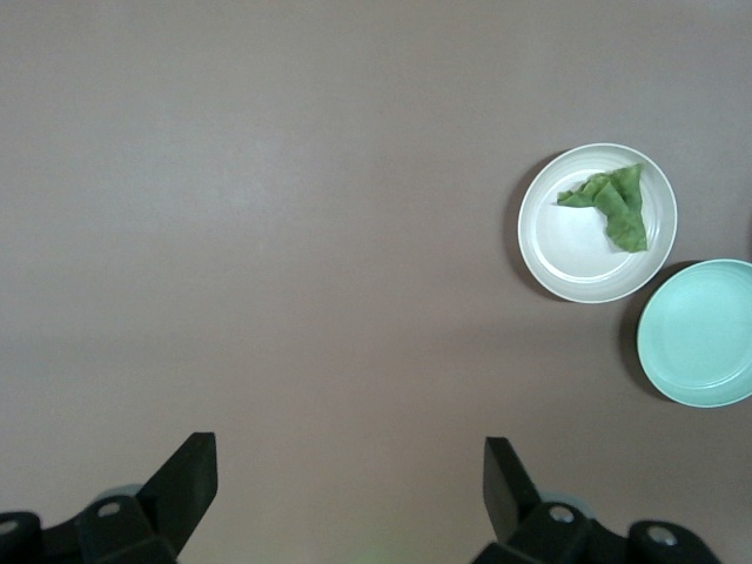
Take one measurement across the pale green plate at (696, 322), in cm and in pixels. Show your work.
True span ≈ 19.1 cm
Edge pixels: (694, 264), (694, 405)
Span in pixels = 405 − 264 = 141 px
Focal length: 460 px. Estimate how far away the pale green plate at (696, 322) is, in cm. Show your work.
Distance from the camera = focal length × true span ÷ span in pixels = 460 × 19.1 ÷ 141 = 62.3 cm
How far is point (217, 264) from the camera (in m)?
0.60
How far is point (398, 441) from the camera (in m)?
0.64
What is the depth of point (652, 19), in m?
0.55
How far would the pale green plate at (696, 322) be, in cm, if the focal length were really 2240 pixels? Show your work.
Distance from the camera = focal length × true span ÷ span in pixels = 2240 × 19.1 ÷ 141 = 303.4 cm
